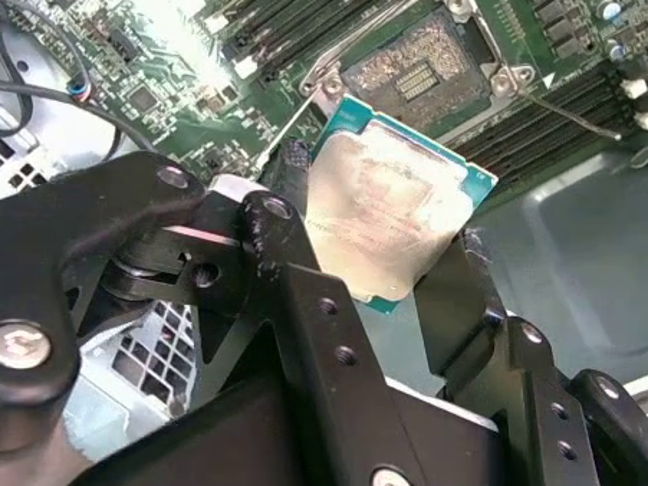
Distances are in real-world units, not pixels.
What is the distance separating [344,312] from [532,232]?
9.29 inches

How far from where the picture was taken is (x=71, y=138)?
0.326m

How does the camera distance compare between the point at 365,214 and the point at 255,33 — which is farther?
the point at 255,33

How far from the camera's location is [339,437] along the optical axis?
0.213 ft

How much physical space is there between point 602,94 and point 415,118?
9.5 cm

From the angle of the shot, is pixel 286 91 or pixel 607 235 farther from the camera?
pixel 286 91

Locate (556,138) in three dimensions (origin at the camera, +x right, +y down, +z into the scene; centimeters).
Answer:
(12.4, -5.5, 30.1)

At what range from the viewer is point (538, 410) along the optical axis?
90 mm

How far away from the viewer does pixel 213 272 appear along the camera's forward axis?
4.27 inches

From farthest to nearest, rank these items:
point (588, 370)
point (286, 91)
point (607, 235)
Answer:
1. point (286, 91)
2. point (607, 235)
3. point (588, 370)

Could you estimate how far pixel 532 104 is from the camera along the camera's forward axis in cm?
29.2

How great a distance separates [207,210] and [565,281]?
8.03 inches

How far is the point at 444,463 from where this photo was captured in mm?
79

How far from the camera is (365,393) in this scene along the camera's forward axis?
0.074 meters

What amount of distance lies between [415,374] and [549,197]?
12.6 cm

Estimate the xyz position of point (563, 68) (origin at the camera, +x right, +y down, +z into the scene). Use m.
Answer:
(0.120, -0.087, 0.282)

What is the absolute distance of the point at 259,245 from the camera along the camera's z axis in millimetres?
100

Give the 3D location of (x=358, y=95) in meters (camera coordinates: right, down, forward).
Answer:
(0.017, -0.074, 0.289)

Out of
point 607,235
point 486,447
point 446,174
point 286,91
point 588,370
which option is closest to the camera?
point 486,447

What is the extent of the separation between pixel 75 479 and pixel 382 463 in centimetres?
3.3

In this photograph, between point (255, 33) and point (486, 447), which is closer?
point (486, 447)

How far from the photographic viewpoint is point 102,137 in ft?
1.063

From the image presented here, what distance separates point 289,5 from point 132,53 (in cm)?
8.3
